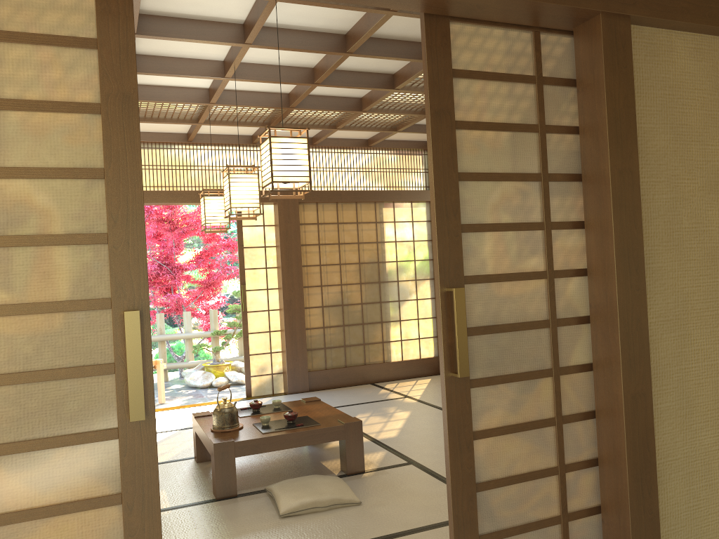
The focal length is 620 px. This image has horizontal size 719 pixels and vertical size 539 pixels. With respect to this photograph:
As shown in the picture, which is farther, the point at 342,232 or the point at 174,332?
the point at 174,332

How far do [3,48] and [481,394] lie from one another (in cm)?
179

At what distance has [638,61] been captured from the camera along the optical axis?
7.63 feet

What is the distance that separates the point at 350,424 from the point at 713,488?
2295mm

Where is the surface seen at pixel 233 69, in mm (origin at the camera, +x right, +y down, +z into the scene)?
(-930, -1474, 4595)

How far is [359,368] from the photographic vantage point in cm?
758

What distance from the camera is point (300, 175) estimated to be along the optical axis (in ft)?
11.0

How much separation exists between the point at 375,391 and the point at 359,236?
6.22 ft

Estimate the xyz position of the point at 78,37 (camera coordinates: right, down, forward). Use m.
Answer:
(-0.77, -0.64, 1.71)

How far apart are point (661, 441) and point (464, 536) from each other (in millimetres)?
834

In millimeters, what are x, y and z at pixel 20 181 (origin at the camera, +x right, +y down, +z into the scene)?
(-898, -234, 1651)

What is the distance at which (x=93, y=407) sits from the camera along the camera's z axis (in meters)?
1.70

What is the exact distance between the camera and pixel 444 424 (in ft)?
6.99

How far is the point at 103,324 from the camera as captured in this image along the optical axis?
5.64 ft

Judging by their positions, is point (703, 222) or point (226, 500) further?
point (226, 500)

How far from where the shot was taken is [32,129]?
5.46ft

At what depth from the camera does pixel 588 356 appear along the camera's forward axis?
2.36 metres

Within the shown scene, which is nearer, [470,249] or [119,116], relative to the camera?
[119,116]

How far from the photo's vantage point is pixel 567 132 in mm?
2348

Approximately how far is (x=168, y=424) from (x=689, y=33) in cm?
529

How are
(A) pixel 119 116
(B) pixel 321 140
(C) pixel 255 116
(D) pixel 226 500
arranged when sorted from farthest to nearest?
(B) pixel 321 140 > (C) pixel 255 116 > (D) pixel 226 500 > (A) pixel 119 116

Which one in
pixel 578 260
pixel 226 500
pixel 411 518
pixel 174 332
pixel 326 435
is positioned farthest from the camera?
pixel 174 332

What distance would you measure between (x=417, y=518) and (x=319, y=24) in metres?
3.15
